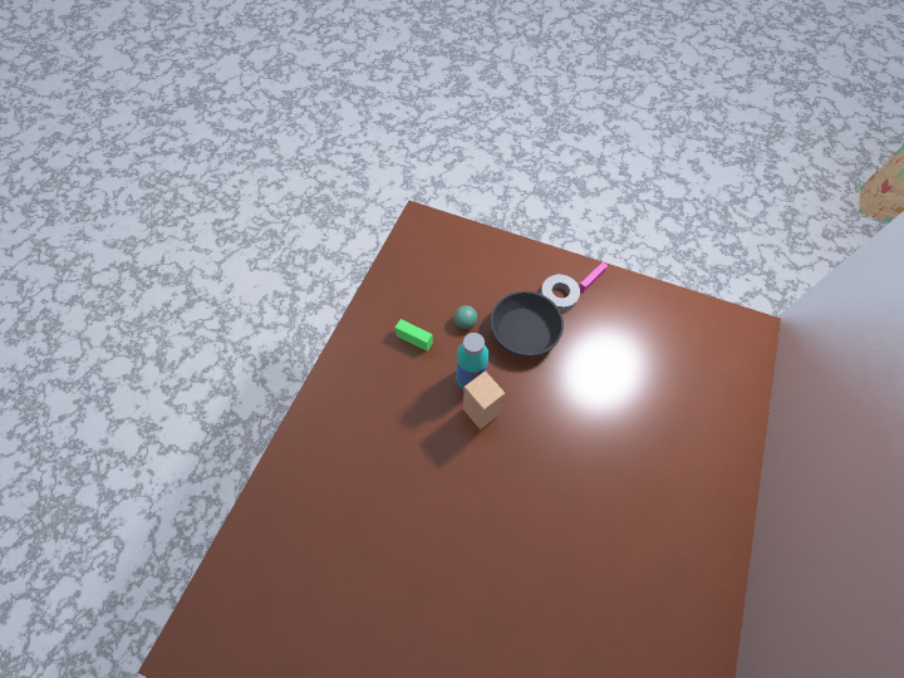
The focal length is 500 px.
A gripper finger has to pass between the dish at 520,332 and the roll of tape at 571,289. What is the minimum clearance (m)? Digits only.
0.007
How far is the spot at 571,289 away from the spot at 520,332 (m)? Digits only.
0.122
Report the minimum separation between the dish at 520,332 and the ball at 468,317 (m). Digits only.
0.024
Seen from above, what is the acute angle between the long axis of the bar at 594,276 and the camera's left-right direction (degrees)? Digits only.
45
